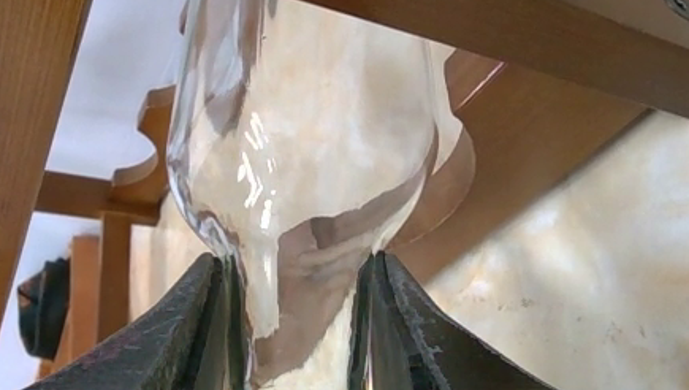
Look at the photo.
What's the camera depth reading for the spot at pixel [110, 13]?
About 52.3 cm
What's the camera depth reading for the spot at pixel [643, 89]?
About 13.0 cm
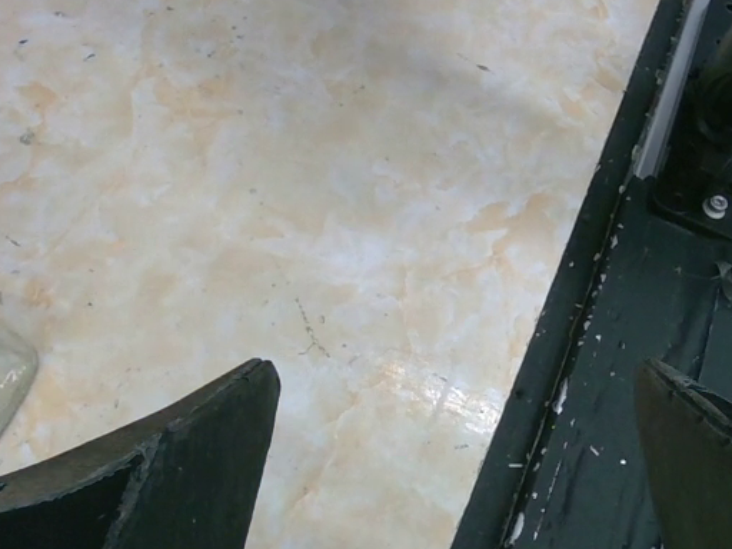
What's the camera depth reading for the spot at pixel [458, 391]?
About 27.9 cm
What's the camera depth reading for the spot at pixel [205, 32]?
About 36.8 cm
